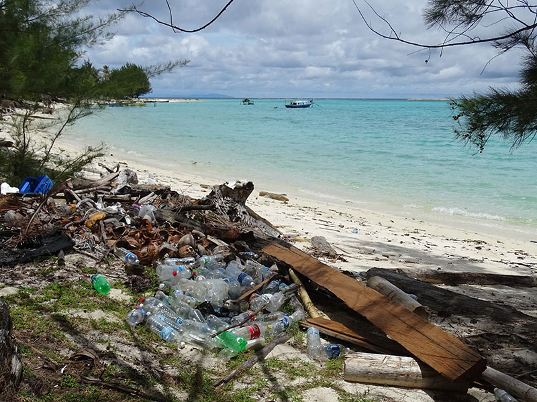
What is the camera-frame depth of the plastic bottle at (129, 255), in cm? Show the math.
Edge pixels: (116, 251), (138, 262)
Physical span across the line of sight ≈ 23.8 cm
Span in the image = sqrt((138 - 116)^2 + (262 - 251)^2) = 25 px
Focal length ≈ 440 px
Depth = focal length * physical span / span in the image = 440 * 23.8 / 25 = 418.9 cm
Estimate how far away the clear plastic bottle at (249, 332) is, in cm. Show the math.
Edge pixels: (234, 333), (269, 328)
Physical span across the line of sight ≈ 25.3 cm
Span in the image = sqrt((269 - 234)^2 + (333 - 328)^2) = 35 px
Depth = focal length * physical span / span in the image = 440 * 25.3 / 35 = 318.1 cm
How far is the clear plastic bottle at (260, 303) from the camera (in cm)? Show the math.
Edge pixels: (249, 307), (272, 295)
Physical span across the line of sight ≈ 21.2 cm
Span in the image = sqrt((272 - 249)^2 + (307 - 295)^2) = 26 px
Depth = focal length * physical span / span in the image = 440 * 21.2 / 26 = 358.8 cm
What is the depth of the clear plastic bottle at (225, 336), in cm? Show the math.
Edge pixels: (209, 315), (240, 351)
Physical span across the line of sight ≈ 32.8 cm
Span in the image = sqrt((240 - 209)^2 + (351 - 315)^2) = 48 px
Depth = focal length * physical span / span in the image = 440 * 32.8 / 48 = 300.7 cm
